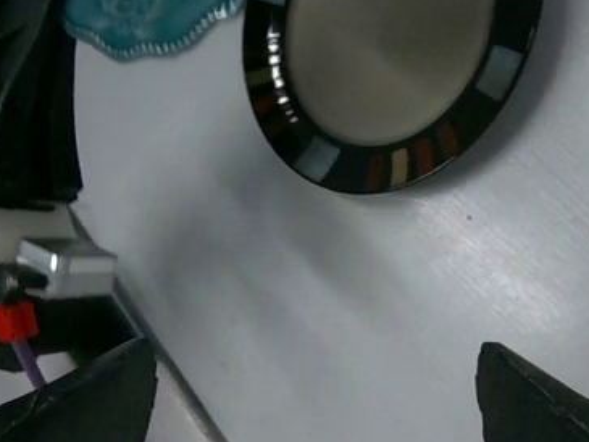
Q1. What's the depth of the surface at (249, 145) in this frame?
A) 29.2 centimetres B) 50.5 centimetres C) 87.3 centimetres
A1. B

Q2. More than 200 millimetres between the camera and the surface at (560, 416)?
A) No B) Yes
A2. A

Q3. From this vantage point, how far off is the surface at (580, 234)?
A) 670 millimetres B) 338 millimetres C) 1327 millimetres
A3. B

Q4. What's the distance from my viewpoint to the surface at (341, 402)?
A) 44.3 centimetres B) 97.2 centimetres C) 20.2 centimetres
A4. A

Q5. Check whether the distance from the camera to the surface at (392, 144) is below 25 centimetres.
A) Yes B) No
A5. B

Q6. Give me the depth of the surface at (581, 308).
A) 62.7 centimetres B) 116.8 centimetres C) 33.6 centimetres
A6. C

